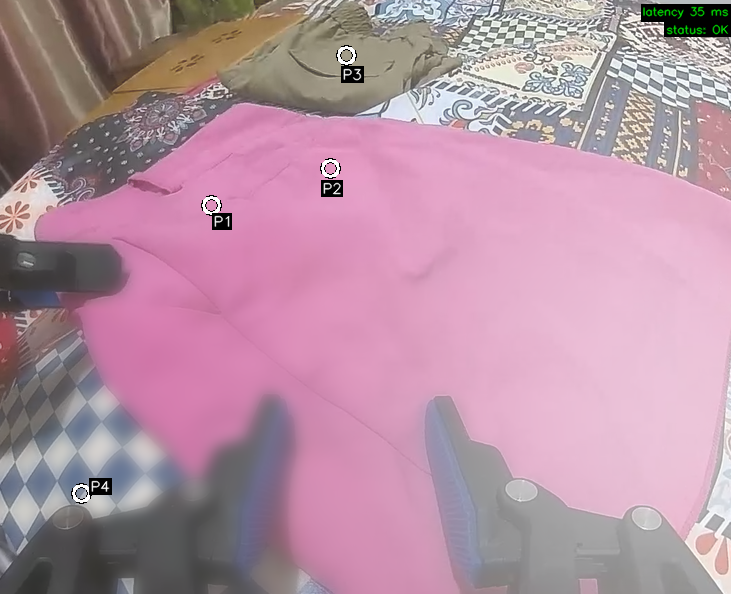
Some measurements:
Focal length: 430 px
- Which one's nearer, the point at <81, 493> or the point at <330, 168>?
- The nearer one is the point at <81, 493>.
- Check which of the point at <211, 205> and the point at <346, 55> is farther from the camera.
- Farther: the point at <346, 55>
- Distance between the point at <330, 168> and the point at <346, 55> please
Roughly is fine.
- My estimate is 33 centimeters.
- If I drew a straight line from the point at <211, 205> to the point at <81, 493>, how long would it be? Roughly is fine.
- Just about 13 centimeters.
